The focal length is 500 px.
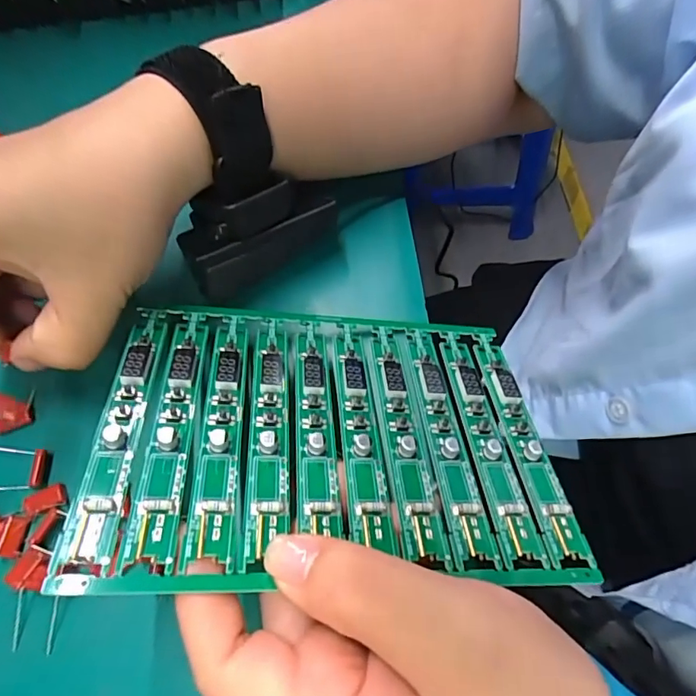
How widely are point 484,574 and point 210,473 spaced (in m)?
0.093

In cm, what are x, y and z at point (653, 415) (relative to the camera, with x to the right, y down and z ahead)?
(12.5, 2.8, 20.4)

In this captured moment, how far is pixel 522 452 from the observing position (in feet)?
0.635

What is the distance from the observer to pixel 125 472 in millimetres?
158

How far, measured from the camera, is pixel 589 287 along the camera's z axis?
274mm

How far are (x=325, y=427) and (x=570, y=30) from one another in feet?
0.696

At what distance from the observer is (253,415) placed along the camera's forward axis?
7.21 inches

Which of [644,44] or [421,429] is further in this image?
[644,44]

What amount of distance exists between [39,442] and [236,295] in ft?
0.363

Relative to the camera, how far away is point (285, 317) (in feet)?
0.738

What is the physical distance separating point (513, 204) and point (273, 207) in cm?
94.4

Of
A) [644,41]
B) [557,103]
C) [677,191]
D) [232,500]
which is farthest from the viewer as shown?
[557,103]

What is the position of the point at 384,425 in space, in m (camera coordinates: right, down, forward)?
(0.014, 0.030, 0.191)

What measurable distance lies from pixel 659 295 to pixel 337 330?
0.128 meters

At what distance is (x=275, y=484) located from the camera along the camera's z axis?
16.5 cm

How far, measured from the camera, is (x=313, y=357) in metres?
0.204

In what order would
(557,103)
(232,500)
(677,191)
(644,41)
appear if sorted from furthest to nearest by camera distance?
(557,103) > (644,41) > (677,191) > (232,500)

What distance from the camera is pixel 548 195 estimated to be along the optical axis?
104.9 cm

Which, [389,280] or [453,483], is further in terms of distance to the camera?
[389,280]

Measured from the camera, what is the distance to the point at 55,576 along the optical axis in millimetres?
133

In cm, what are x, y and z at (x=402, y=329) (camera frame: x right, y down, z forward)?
(2.6, -0.8, 23.5)

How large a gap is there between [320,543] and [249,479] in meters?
0.036

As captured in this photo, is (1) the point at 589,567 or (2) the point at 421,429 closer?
(1) the point at 589,567
